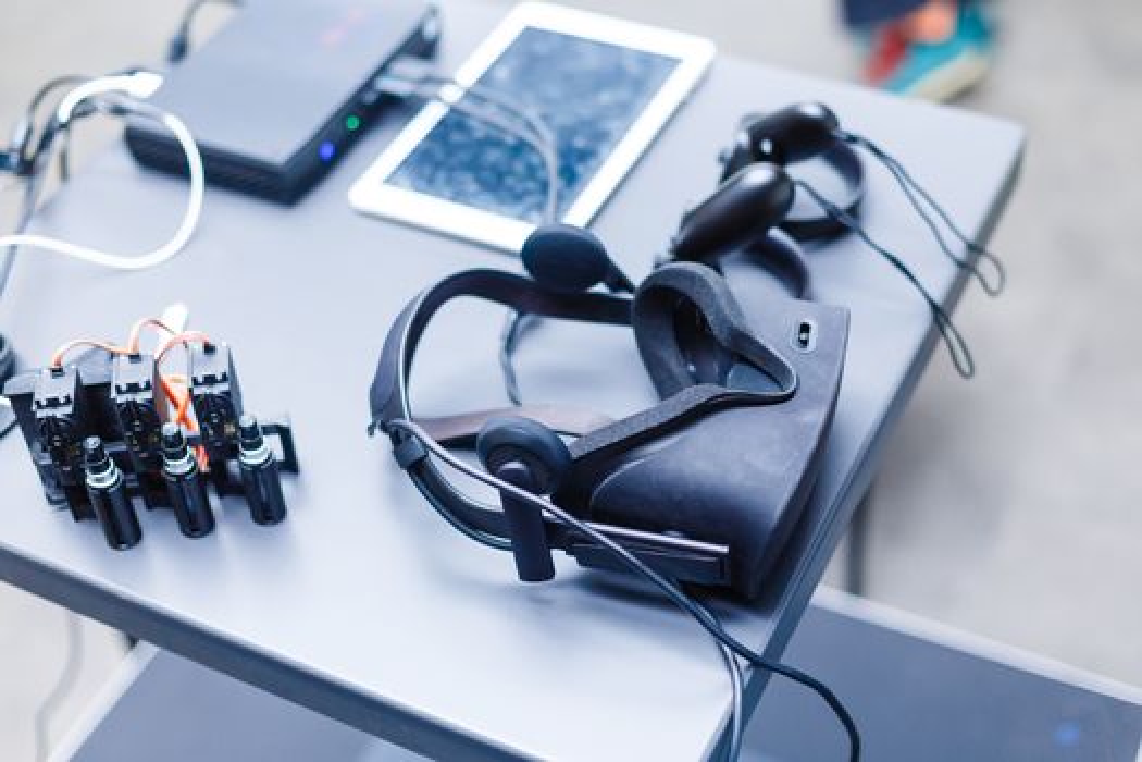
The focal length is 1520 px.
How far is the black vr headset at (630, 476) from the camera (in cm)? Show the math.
Edge pixels: (378, 365), (814, 470)
True size parallel to the image plane ≈ 22.0 cm
Apparent size = √((814 − 378)² + (470 − 365)²) = 448 px
Depth = focal length × true size ÷ apparent size = 1520 × 22.0 ÷ 448 = 74.6 cm
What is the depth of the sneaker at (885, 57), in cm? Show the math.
Edge pixels: (897, 24), (875, 85)
True size parallel to the image plane ≈ 8.7 cm
Apparent size = √((897 − 875)² + (85 − 24)²) = 65 px
Depth = focal length × true size ÷ apparent size = 1520 × 8.7 ÷ 65 = 203.4 cm
